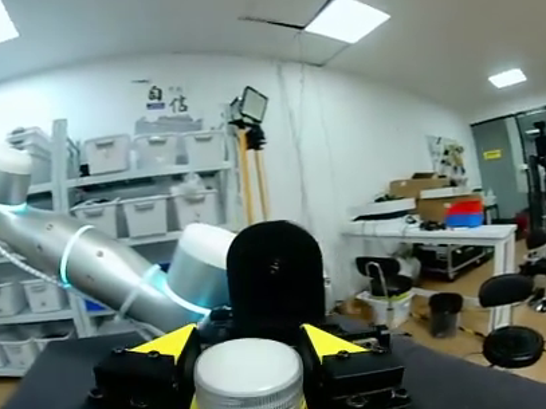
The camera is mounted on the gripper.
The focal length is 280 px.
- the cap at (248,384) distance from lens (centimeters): 7.6
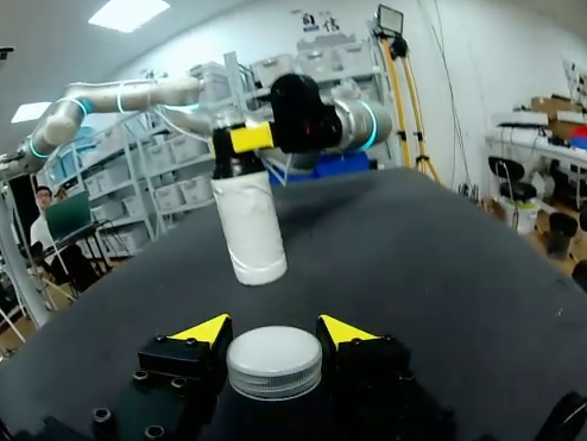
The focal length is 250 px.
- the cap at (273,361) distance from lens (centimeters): 8.2
